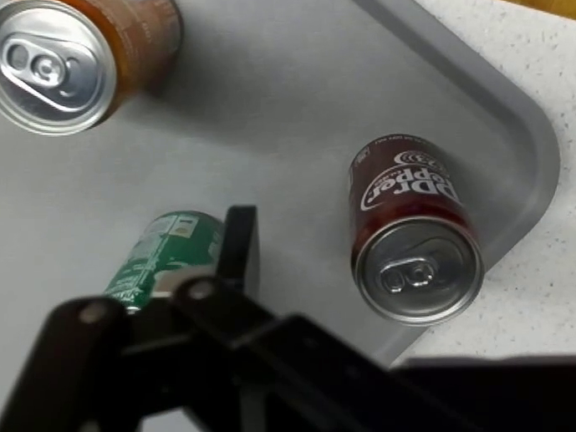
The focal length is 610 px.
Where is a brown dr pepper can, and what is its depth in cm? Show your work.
Location: (415, 253)
Edges: (353, 245), (466, 214)
Span in the image = √((466 - 353)² + (245 - 214)²) = 117 px
Real span ≈ 5.0 cm
Distance = focal length × real span / span in the image = 610 × 5.0 / 117 = 26.1 cm
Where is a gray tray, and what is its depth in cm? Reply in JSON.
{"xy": [322, 65], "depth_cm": 33.5}
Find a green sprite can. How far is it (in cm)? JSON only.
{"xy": [177, 246], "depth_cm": 32.1}
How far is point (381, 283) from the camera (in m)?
0.260
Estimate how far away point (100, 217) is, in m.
0.373
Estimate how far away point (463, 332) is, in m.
0.395
